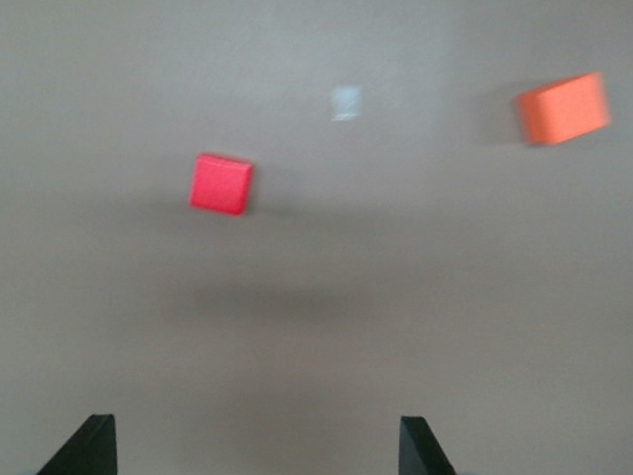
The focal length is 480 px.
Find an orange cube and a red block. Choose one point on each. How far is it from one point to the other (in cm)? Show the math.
Orange cube: at (563, 110), depth ≈ 42.6 cm
Red block: at (220, 180), depth ≈ 44.5 cm
Gap across the image ≈ 31.4 cm
Depth gap = 44.5 - 42.6 = 1.9 cm
Total distance = sqrt(gap across the image^2 + depth gap^2) = sqrt(31.4^2 + 1.9^2) = 31.5 cm
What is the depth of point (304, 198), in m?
0.493
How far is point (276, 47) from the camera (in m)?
0.458
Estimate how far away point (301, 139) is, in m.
0.479
